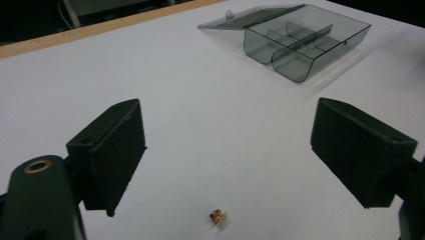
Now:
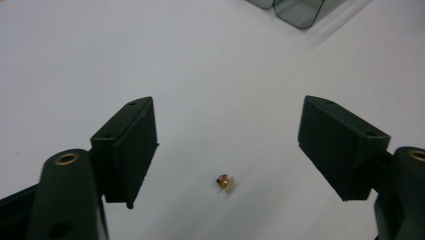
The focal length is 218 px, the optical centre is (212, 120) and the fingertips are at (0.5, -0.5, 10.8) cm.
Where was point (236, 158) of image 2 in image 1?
[230, 195]
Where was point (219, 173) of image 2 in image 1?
[212, 208]
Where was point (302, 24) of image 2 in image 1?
[297, 78]
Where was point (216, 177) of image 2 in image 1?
[209, 212]
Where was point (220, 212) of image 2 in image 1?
out of view
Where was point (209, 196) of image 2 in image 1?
[201, 231]
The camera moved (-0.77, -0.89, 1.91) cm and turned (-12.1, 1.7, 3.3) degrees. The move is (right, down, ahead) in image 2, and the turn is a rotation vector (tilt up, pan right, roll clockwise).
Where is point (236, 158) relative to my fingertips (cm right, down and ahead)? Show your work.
Same point in image 1: (230, 195)
Lens distortion: small
With the camera's turn undone = (230, 195) rotated by (12.1, -1.7, -3.3) degrees = (226, 145)
Shift in y = 145 - 158 = -13 px
Pixels from centre = 145 - 120 = 25 px
Depth = (focal length * move down - pixels from centre * move ahead) / shift = (218 * (-0.89) - 25 * 1.91) / (-13) = (-194.02 - 47.75) / (-13) = -241.77 / (-13) = 18.6 cm
Right of the camera = (x - centre x) * depth / focal length = (236 - 212) * 18.6 / 218 = 2.0 cm
Down from the camera = (y - centre y) * depth / focal length = (158 - 120) * 18.6 / 218 = 3.2 cm
Offset = (right, down, depth) - fingertips = (2.0, 3.2, 18.6) - (0.5, -0.5, 10.8) = (1.5, 3.7, 7.8) cm
Between the fingers? no
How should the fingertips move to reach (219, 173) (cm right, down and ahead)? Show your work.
Same point in image 1: (212, 208)
Lens distortion: small
With the camera's turn undone = (212, 208) rotated by (12.1, -1.7, -3.3) degrees = (209, 158)
Shift in y = 158 - 173 = -15 px
Pixels from centre = 158 - 120 = 38 px
Depth = (focal length * move down - pixels from centre * move ahead) / shift = (218 * (-0.89) - 38 * 1.91) / (-15) = (-194.02 - 72.58) / (-15) = -266.6 / (-15) = 17.8 cm
Right of the camera = (x - centre x) * depth / focal length = (219 - 212) * 17.8 / 218 = 0.6 cm
Down from the camera = (y - centre y) * depth / focal length = (173 - 120) * 17.8 / 218 = 4.3 cm
Offset = (right, down, depth) - fingertips = (0.6, 4.3, 17.8) - (0.5, -0.5, 10.8) = (0.1, 4.8, 7.0) cm
Between the fingers? no
